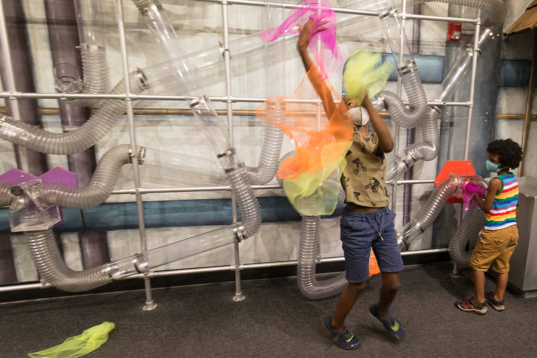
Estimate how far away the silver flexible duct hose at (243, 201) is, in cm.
152.8
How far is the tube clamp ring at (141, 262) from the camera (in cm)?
158.1
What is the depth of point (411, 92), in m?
1.67
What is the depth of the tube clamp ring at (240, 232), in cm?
161.1
